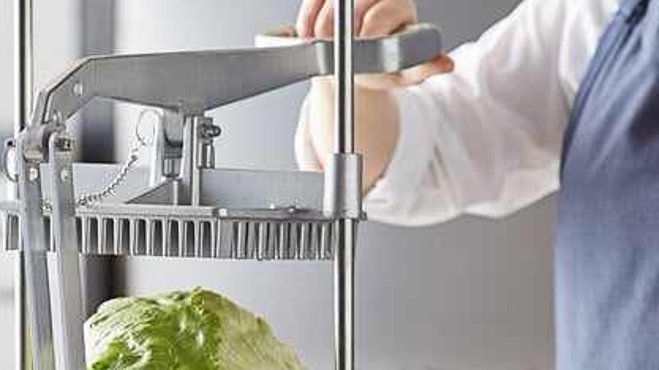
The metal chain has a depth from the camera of 1.95 m.
